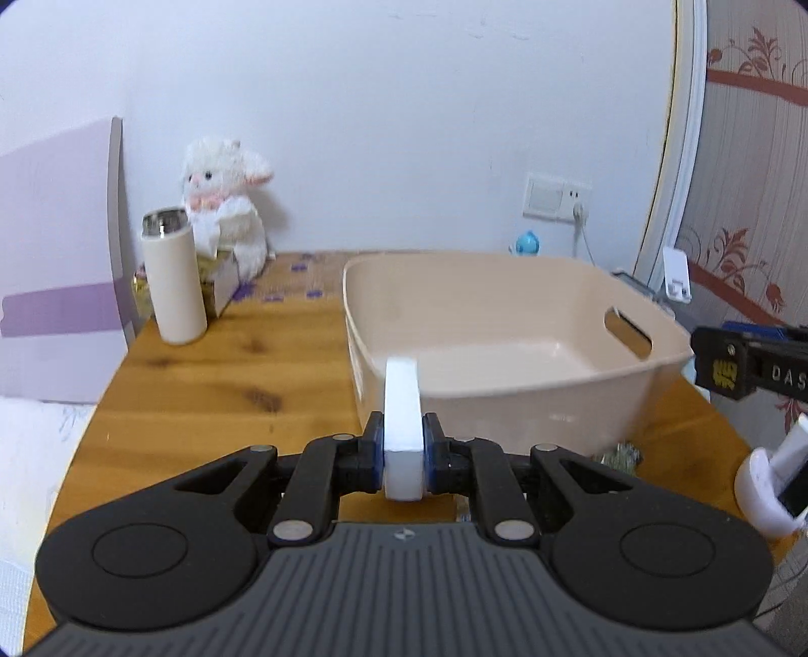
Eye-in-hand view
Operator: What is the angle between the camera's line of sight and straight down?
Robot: 58 degrees
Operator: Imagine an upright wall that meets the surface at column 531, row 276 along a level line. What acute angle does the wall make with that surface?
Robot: 6 degrees
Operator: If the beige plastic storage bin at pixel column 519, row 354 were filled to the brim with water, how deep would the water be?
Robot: 11.3 cm
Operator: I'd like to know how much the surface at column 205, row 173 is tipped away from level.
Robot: 73 degrees
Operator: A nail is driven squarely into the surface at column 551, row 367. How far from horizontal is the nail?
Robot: 88 degrees
